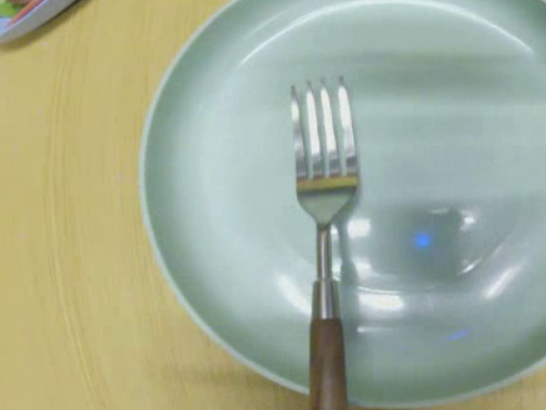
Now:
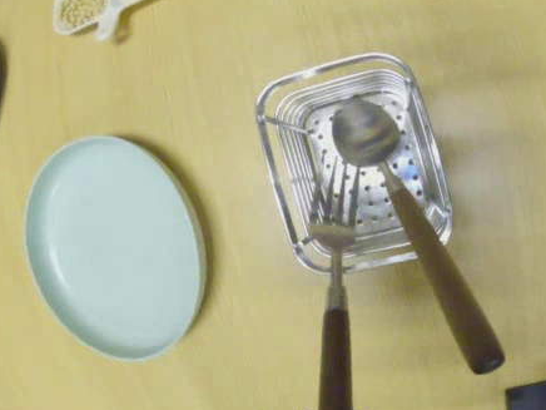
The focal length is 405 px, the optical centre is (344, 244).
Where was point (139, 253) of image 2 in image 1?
[461, 175]
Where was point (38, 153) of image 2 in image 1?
[199, 2]
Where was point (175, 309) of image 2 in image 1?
[529, 291]
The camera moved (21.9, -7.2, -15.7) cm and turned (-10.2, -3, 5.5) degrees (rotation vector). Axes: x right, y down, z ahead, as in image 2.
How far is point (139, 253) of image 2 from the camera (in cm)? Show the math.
In image 1: (461, 175)
Lens distortion: too large to triangulate
Depth by eye: about 30.2 cm
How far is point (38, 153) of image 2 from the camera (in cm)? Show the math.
In image 1: (199, 2)
Lens distortion: too large to triangulate
Depth by eye: about 30.7 cm
